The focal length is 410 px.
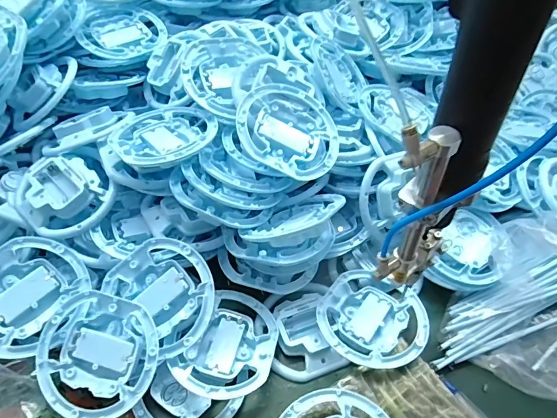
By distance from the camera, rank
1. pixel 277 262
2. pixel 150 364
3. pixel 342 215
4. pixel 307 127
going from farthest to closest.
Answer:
pixel 342 215
pixel 307 127
pixel 277 262
pixel 150 364

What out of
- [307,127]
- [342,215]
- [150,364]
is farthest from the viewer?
[342,215]

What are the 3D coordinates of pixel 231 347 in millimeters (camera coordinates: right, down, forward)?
(-45, 133, 387)

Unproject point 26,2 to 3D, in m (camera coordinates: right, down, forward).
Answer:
(-0.276, -0.227, 0.445)

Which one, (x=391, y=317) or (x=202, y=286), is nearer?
(x=202, y=286)

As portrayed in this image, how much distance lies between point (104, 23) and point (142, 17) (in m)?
0.048

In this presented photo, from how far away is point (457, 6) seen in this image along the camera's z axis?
18.9 cm

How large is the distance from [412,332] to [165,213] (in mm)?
273

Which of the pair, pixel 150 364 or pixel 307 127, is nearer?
pixel 150 364

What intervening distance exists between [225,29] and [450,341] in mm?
435

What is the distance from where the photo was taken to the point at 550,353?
0.388m

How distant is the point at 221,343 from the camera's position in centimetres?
38.8

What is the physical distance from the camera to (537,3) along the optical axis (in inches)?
6.76

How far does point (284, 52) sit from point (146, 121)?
0.662 ft

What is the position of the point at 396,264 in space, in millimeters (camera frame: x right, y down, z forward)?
(86, 40, 294)

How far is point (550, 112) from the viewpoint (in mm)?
562

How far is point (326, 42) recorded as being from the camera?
1.629 ft

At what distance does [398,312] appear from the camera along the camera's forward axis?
1.339 ft

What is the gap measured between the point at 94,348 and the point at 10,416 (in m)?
0.090

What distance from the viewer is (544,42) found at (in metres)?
0.634

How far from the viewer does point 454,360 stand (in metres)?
0.387

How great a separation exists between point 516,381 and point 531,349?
0.146 feet
